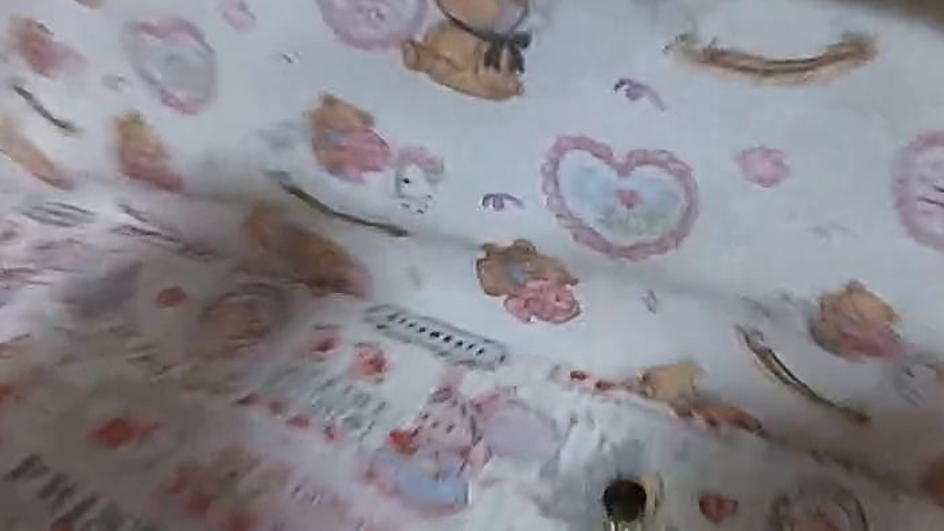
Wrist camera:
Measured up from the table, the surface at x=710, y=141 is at 80mm.
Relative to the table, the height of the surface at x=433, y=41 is 88mm.
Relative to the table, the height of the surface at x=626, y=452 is 0mm.
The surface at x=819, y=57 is 106mm above the table.
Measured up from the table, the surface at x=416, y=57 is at 84mm.
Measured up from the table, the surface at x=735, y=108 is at 90mm.
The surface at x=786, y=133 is 88mm above the table.
